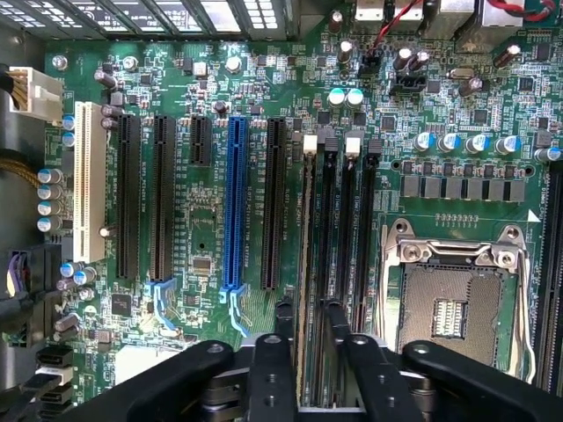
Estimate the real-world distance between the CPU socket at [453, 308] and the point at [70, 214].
about 0.219 m
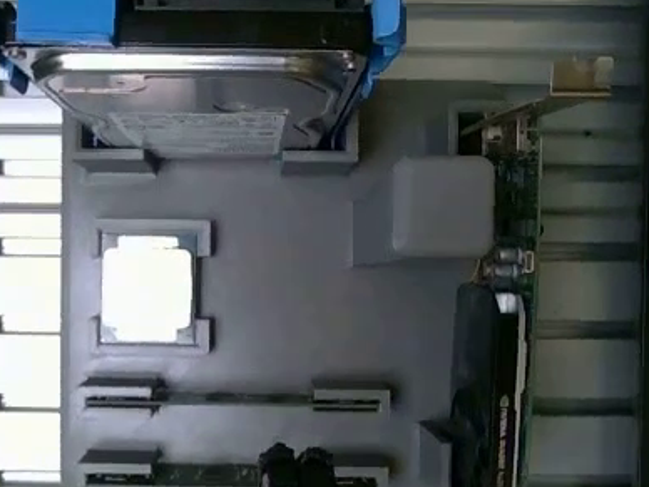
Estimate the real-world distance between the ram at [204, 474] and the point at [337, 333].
about 0.093 m
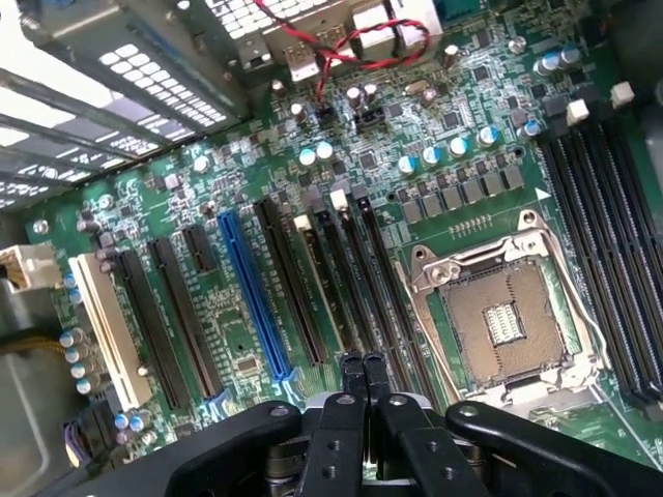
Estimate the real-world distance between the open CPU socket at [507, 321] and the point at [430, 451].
about 0.143 m
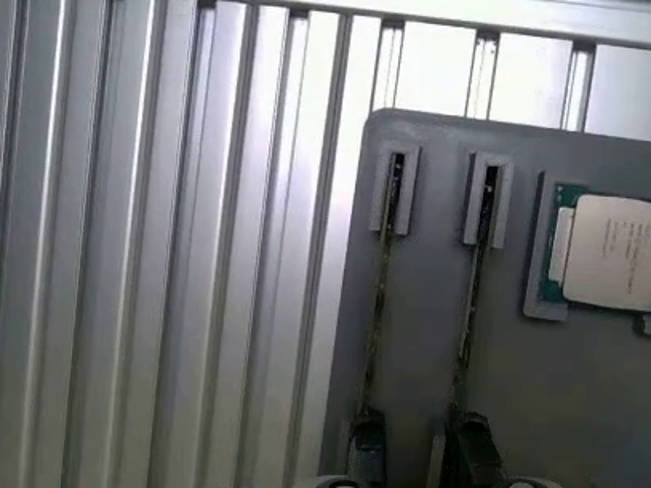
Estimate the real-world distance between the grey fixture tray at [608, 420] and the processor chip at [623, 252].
about 0.071 m
